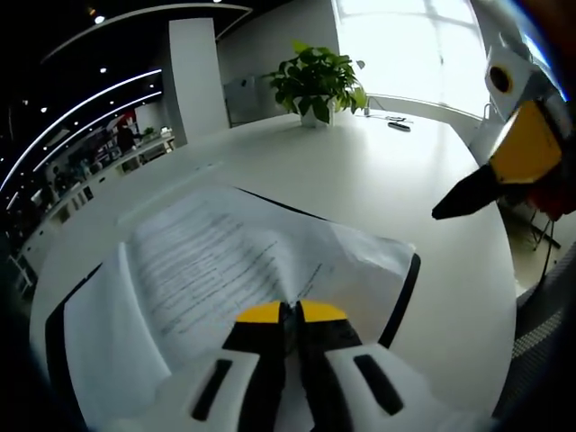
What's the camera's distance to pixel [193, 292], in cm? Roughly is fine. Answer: It's about 13 cm away.
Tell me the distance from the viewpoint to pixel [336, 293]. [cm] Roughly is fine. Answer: I'd estimate 12 cm.
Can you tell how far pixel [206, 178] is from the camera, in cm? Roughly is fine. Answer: Maybe 36 cm.
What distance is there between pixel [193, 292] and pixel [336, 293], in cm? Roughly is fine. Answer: Close to 11 cm.
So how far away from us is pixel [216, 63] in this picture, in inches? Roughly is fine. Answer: Approximately 78 in.
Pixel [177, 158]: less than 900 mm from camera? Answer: yes
